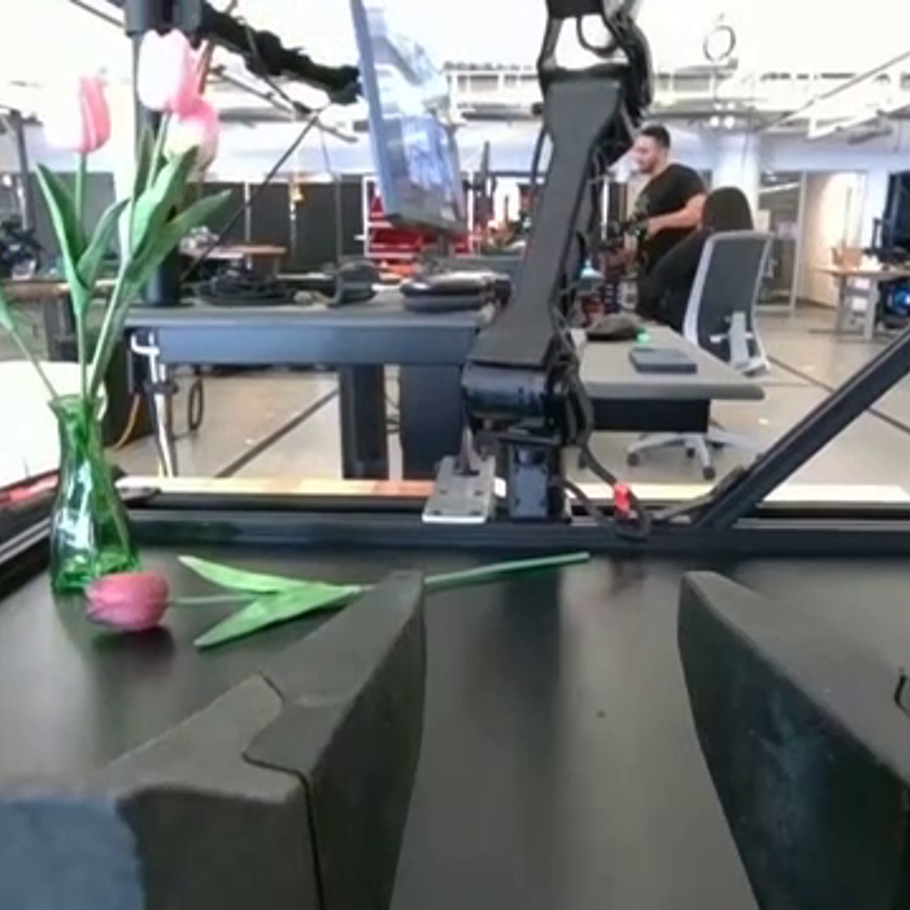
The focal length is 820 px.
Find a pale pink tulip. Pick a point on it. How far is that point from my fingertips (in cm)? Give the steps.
Where the fingertips would meet: at (558, 605), depth ≈ 11.0 cm
Pale pink tulip: at (168, 61), depth ≈ 49.6 cm
Forward = object depth - fingertip depth = 49.6 - 11.0 = 38.6 cm
Right of the fingertips ≈ -20.2 cm
Down from the fingertips ≈ -26.4 cm
Total distance = √(forward² + right² + down²) = √(38.6² + (-20.2)² + (-26.4)²) = 50.9 cm
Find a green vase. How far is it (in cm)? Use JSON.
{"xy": [89, 534], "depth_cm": 55.3}
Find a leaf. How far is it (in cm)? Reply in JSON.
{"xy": [286, 605], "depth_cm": 50.9}
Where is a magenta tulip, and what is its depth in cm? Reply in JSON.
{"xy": [130, 595], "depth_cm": 48.5}
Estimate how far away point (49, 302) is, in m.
4.48
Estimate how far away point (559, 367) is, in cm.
60.1
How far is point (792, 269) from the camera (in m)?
4.68
